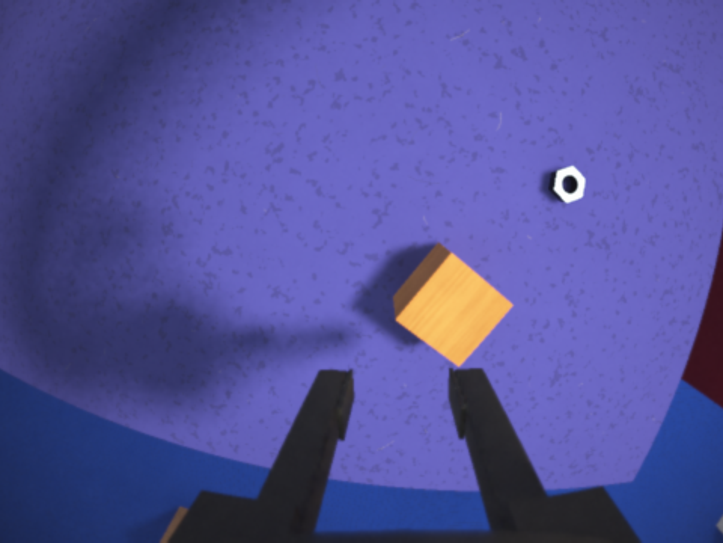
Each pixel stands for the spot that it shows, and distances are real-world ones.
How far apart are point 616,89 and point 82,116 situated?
0.38 metres

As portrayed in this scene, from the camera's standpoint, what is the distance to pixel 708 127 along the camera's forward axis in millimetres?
189

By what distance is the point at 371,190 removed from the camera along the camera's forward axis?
216 mm

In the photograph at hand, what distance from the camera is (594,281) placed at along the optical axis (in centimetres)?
21.9

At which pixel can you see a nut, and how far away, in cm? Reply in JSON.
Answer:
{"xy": [574, 184], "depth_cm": 20.3}

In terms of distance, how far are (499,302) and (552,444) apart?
6.08 inches

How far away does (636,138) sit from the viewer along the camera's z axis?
19.8 cm

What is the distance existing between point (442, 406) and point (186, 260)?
195 mm

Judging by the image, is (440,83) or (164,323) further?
(164,323)

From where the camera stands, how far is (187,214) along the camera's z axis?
8.84 inches

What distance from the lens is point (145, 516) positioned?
3.676 ft

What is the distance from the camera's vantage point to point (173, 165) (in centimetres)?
21.9

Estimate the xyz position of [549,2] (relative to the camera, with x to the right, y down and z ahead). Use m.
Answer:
(0.118, -0.177, 0.183)

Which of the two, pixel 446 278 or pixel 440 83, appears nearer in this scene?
pixel 446 278

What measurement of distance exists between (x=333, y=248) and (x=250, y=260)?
0.05 m

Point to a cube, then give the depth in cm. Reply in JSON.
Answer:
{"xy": [449, 305], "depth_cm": 18.4}

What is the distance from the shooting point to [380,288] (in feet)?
0.75

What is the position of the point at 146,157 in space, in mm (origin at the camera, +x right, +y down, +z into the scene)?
(-144, -74, 218)

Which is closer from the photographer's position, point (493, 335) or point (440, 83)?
point (440, 83)
